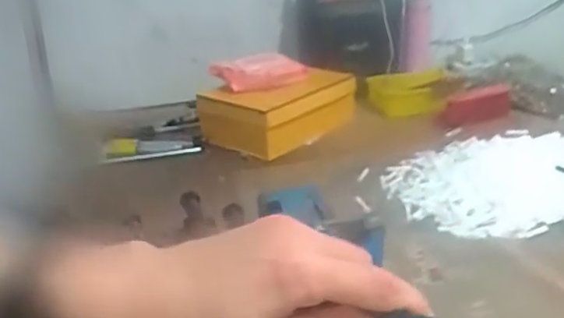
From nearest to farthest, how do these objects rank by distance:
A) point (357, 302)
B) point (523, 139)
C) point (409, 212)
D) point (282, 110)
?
point (357, 302) < point (409, 212) < point (523, 139) < point (282, 110)

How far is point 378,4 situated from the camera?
1224mm

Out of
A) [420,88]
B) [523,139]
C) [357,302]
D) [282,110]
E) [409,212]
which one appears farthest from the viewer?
[420,88]

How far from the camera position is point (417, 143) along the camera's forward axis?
1228mm

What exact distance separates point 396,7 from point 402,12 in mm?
19

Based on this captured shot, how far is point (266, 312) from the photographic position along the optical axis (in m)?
0.255

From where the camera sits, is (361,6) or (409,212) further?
(361,6)

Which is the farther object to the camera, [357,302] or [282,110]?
[282,110]

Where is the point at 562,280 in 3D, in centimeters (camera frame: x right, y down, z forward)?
(39.9, 17.3, 83.7)

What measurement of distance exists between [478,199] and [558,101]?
50.8cm

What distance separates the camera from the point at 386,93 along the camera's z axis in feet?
3.897

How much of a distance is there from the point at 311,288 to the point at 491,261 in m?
0.674

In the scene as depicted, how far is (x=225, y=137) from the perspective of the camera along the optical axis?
3.860 ft

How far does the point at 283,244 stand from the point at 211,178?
0.896 m

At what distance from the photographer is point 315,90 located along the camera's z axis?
1.136 m

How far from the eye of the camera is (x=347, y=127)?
1194mm

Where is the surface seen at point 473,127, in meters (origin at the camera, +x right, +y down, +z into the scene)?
(0.393, -0.065, 1.207)

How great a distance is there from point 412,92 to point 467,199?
0.351 meters

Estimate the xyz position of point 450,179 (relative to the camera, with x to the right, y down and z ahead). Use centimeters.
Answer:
(27.1, 3.3, 94.4)

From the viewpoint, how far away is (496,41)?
163.3cm

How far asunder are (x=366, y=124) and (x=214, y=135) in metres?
0.310

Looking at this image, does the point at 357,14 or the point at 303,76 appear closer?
the point at 303,76

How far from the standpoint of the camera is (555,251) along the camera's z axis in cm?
82.4
